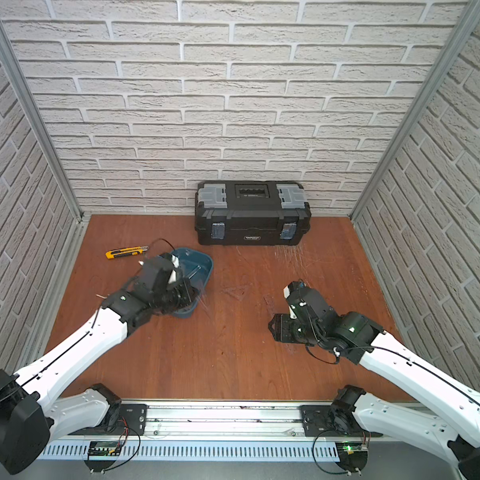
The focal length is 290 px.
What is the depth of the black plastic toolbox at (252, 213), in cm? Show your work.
Edges: (252, 180), (252, 246)
Physical size ≈ 24.9 cm
Size in the image = 246 − 180 = 66 px
Depth = focal length × physical size ÷ size in the image = 290 × 24.9 ÷ 66 = 109.4 cm
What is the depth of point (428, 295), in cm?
86.4
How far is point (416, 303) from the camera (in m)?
0.911
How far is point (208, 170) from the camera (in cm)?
110.4
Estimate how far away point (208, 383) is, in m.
0.819
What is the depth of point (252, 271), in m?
1.055
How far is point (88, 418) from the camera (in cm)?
59.3
